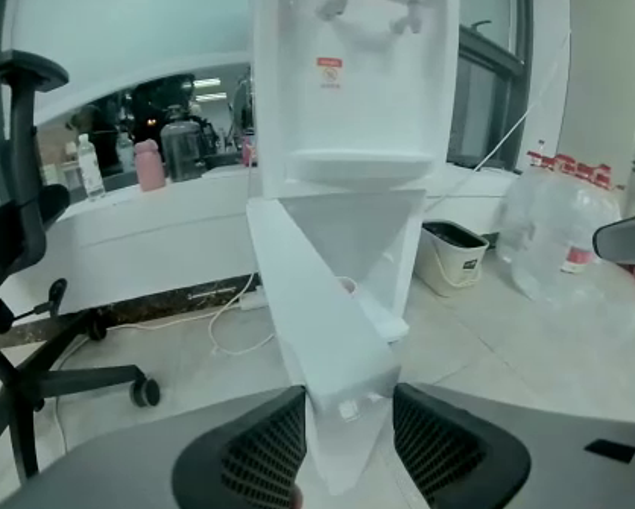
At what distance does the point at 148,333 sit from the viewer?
1.981 ft

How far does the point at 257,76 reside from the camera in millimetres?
233

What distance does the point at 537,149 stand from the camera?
910 mm

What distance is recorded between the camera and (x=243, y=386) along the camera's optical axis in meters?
0.46

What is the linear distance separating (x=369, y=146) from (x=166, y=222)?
0.53 metres

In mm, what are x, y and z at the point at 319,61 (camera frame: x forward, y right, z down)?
(260, -4, -254)

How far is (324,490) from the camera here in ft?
0.90

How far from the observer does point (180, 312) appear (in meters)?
0.68

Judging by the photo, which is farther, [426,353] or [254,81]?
[426,353]

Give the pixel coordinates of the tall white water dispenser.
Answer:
(351, 40)

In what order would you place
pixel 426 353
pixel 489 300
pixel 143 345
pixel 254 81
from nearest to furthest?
pixel 254 81, pixel 426 353, pixel 143 345, pixel 489 300

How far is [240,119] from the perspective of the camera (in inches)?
31.65

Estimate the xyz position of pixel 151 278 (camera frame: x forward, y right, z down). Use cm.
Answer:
(60.4, -48.3, 6.2)

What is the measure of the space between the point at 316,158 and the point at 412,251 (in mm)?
294

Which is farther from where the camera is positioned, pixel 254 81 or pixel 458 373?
pixel 458 373

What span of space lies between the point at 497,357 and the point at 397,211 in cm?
46.8

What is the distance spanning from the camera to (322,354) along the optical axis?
0.339 feet

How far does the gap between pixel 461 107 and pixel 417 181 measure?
1.56 meters
